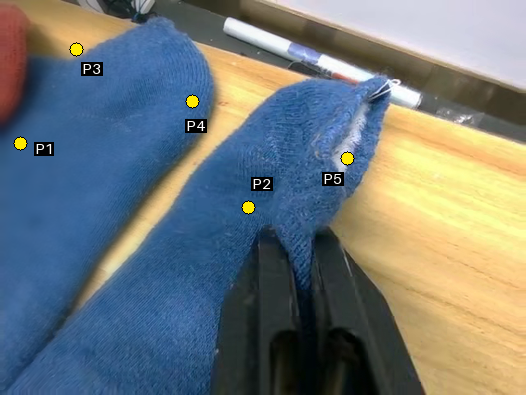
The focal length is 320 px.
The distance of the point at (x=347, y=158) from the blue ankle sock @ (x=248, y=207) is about 3.8 cm.
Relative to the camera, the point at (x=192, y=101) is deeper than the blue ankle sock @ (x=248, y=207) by 2.6 cm.
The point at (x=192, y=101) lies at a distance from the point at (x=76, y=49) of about 8.1 cm.
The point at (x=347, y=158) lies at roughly 11.0 cm from the camera.
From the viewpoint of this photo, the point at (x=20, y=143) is 13.9 cm away.
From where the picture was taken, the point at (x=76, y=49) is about 16.1 cm away.
